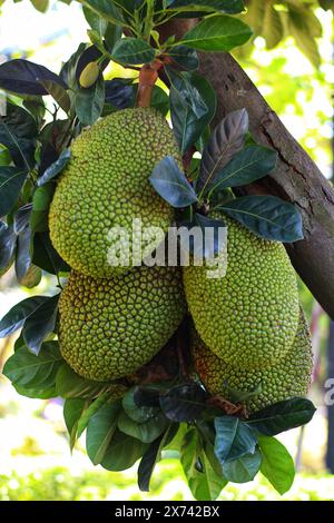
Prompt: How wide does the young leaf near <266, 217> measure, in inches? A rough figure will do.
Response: 3 in

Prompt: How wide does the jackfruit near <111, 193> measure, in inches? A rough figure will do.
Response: 8 in

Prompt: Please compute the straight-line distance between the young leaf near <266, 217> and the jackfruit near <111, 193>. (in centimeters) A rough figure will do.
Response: 28 cm

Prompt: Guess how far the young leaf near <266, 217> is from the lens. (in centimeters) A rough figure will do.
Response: 213 cm

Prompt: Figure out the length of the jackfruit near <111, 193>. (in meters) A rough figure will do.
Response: 0.30 m

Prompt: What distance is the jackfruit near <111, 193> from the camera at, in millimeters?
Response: 2069 mm

